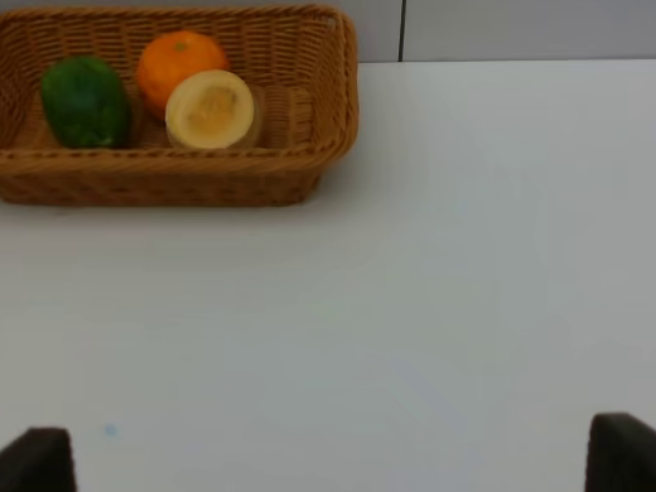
How far does the tan basket at pixel column 153, row 182 lie from the point of view of this shot? 49.9 centimetres
Quick one: depth of point column 321, row 194? 54.1 centimetres
Camera distance of point column 134, row 415? 41.2 centimetres
Depth of point column 352, row 473 from the viewer? 38.5 centimetres
What distance is there between the tan basket at pixel column 153, row 182 and point column 545, row 0? 34.6 centimetres
Checking: how far is point column 543, row 358 from my camera right now? 43.5 centimetres
